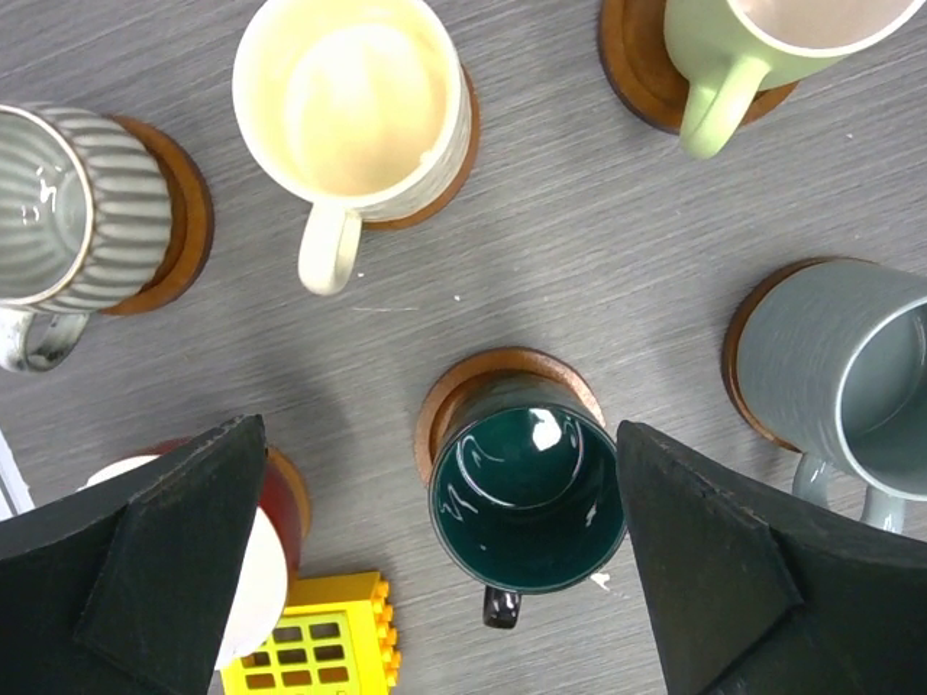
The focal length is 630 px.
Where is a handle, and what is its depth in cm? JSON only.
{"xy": [332, 230], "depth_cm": 26.7}
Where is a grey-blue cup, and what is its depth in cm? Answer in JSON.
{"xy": [894, 368], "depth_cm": 33.8}
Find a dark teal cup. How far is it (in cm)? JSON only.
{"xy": [523, 491], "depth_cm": 35.3}
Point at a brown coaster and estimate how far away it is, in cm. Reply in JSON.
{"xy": [485, 365], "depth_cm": 34.8}
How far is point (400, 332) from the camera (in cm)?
35.9
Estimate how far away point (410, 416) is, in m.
0.37
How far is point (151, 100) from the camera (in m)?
0.34
